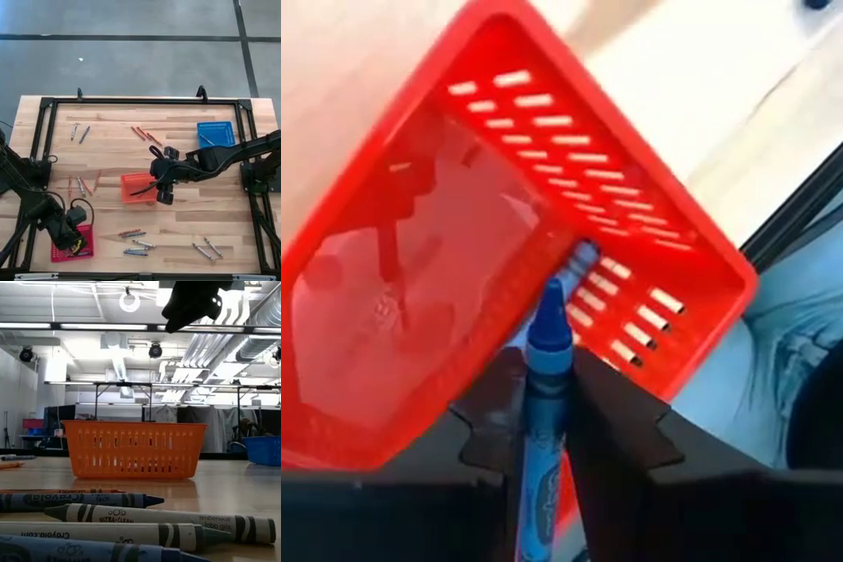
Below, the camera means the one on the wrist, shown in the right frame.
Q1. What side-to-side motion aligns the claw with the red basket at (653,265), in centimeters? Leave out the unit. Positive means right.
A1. 3.9

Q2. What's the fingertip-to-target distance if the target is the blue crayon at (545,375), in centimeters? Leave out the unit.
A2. 1.8

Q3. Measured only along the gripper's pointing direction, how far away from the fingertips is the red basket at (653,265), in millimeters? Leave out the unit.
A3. 59

